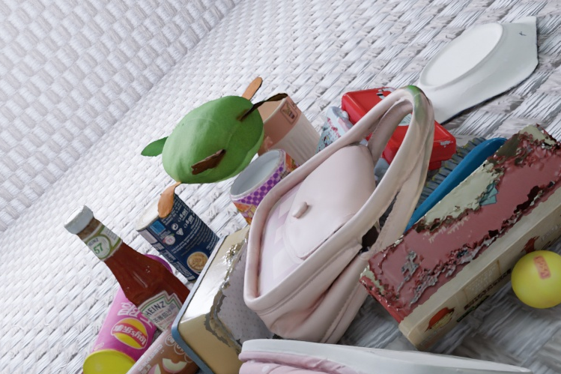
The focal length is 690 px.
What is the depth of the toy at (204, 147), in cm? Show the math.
Edge pixels: (158, 216), (285, 94)
Actual span ~ 22.2 cm
Apparent span = sqrt((285 - 158)**2 + (216 - 94)**2) = 176 px
Distance = focal length * actual span / apparent span = 690 * 22.2 / 176 = 87.0 cm
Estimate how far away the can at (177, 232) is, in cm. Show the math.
Edge pixels: (147, 207), (205, 265)
Actual span ~ 11.3 cm
Apparent span = sqrt((205 - 147)**2 + (265 - 207)**2) = 82 px
Distance = focal length * actual span / apparent span = 690 * 11.3 / 82 = 95.1 cm
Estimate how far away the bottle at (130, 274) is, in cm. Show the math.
Edge pixels: (76, 211), (176, 316)
Actual span ~ 16.6 cm
Apparent span = sqrt((176 - 76)**2 + (316 - 211)**2) = 145 px
Distance = focal length * actual span / apparent span = 690 * 16.6 / 145 = 79.0 cm
